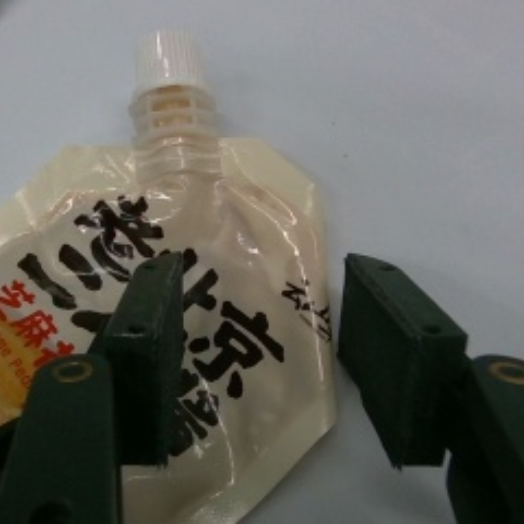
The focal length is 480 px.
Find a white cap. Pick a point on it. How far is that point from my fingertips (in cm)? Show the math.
Where the fingertips would meet: at (261, 289), depth ≈ 11.2 cm
White cap: at (169, 49), depth ≈ 13.3 cm
Forward = object depth − fingertip depth = 13.3 − 11.2 = 2.1 cm
Right of the fingertips ≈ -2.4 cm
Down from the fingertips ≈ -6.6 cm
Distance = √(forward² + right² + down²) = √(2.1² + (-2.4)² + (-6.6)²) = 7.3 cm
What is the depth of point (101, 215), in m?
0.12
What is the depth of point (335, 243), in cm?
12.1
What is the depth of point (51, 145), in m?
0.14
